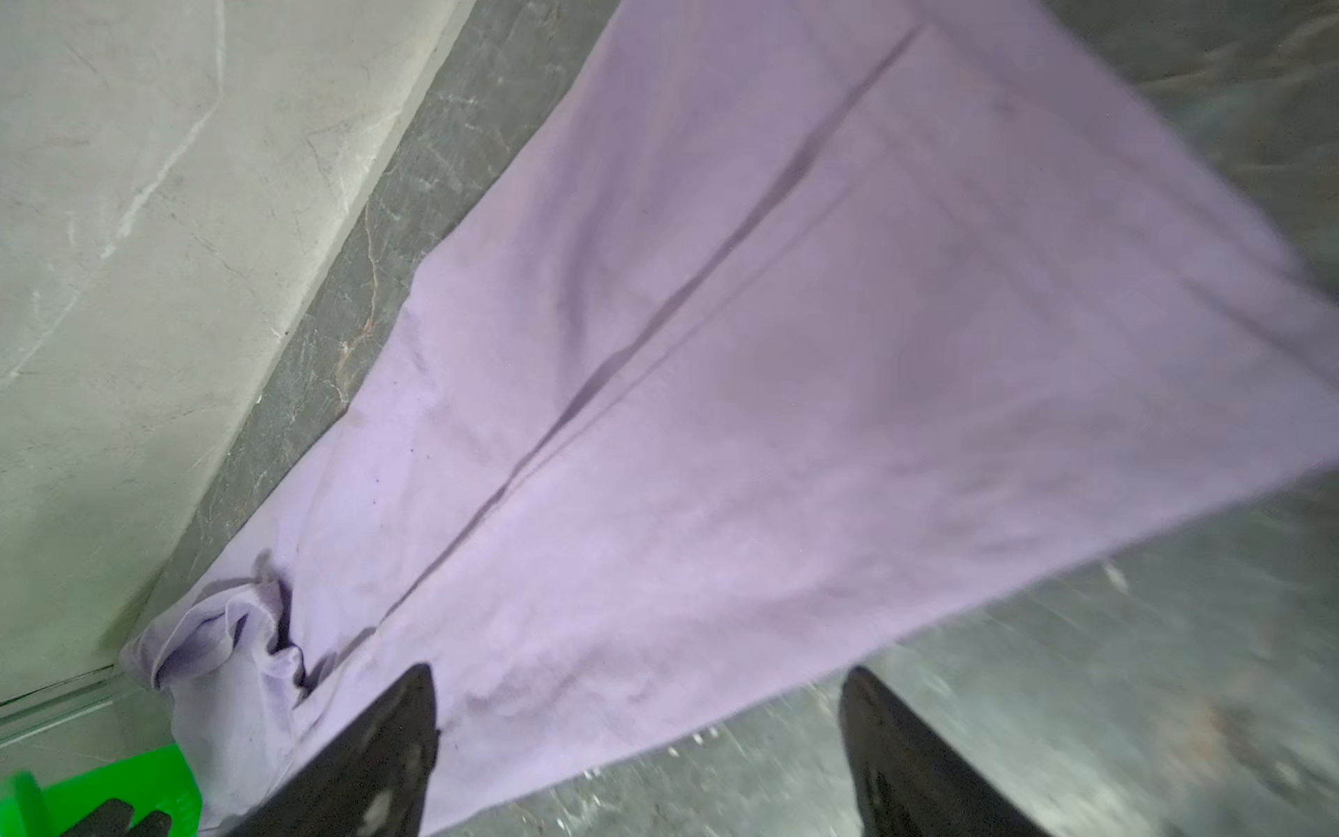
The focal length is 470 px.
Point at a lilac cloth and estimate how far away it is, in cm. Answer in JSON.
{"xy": [853, 329], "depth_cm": 14.3}
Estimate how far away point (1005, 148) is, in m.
0.123
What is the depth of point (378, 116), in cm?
25.4
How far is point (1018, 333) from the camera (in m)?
0.124
